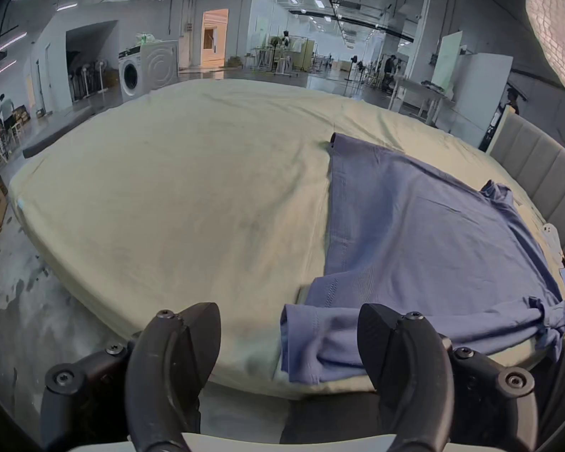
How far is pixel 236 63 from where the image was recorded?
491.4 cm

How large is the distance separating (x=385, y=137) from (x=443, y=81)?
3.976 metres

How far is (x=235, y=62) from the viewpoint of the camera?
16.098ft

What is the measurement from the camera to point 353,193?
27.4 centimetres

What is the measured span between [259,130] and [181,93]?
55.9 centimetres

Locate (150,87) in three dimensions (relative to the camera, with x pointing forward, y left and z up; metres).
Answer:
(1.672, 1.570, 1.577)

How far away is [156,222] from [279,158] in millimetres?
210

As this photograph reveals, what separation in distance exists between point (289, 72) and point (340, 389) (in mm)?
6366

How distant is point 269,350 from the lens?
134 millimetres

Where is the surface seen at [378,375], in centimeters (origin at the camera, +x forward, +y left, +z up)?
(7.0, -4.3, -7.0)

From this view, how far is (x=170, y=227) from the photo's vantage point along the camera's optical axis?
7.90 inches

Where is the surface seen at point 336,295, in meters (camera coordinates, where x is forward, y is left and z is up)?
(0.169, -0.047, -0.062)

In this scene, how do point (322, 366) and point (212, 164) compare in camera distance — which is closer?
point (322, 366)

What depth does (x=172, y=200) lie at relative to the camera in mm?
228

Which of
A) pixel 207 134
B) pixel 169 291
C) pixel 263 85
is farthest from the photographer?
pixel 263 85

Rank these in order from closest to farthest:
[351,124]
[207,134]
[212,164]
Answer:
[212,164]
[207,134]
[351,124]

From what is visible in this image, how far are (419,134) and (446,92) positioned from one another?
3.422m

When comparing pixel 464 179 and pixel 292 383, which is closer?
pixel 292 383

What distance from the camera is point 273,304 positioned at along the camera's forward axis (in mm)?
160

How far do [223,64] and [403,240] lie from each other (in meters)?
7.415

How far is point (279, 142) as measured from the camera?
0.364 meters

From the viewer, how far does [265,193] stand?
0.256m

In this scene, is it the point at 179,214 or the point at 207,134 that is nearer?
the point at 179,214
